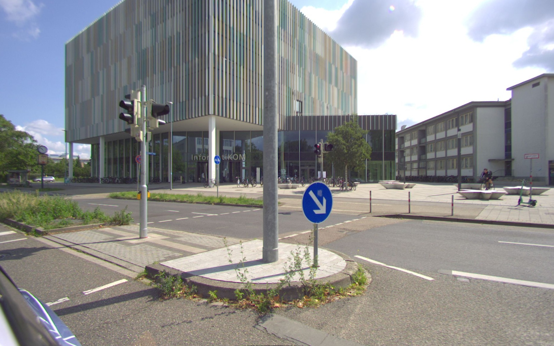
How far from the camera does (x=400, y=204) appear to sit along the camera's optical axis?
1597cm

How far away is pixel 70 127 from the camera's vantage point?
58.1 metres

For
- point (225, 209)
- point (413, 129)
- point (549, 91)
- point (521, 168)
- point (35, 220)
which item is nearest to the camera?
point (35, 220)

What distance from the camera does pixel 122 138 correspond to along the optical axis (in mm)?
48384

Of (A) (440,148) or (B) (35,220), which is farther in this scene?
(A) (440,148)

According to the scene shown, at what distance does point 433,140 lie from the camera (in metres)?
52.8

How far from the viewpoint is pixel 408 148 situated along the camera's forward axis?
6411cm

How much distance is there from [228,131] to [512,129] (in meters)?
39.0

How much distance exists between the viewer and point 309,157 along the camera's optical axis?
43.9 metres

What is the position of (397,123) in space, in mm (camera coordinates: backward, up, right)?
(-43484, 7097, 18853)

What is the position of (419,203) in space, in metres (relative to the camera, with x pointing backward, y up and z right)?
(-16.20, -1.72, 8.29)

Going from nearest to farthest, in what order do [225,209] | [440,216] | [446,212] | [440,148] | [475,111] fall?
1. [440,216]
2. [446,212]
3. [225,209]
4. [475,111]
5. [440,148]

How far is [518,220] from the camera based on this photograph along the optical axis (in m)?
10.1

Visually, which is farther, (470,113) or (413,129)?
(413,129)

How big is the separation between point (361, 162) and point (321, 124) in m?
20.3

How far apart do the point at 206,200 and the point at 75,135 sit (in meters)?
51.3

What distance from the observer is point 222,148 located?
45.8 meters

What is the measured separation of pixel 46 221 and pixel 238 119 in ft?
94.6

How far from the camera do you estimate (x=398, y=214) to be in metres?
12.2

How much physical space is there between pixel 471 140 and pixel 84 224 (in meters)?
51.7

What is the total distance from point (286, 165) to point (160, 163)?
803 inches

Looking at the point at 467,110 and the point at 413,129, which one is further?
the point at 413,129

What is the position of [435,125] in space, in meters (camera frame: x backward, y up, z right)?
(-51.91, 8.21, 29.39)
